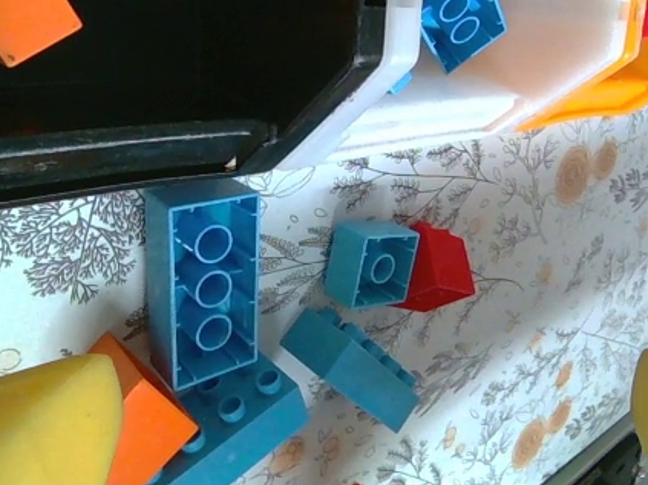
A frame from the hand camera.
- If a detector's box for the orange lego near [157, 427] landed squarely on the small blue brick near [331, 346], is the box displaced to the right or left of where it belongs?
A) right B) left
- A
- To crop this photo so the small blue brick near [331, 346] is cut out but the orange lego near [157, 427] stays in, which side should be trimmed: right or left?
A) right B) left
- A
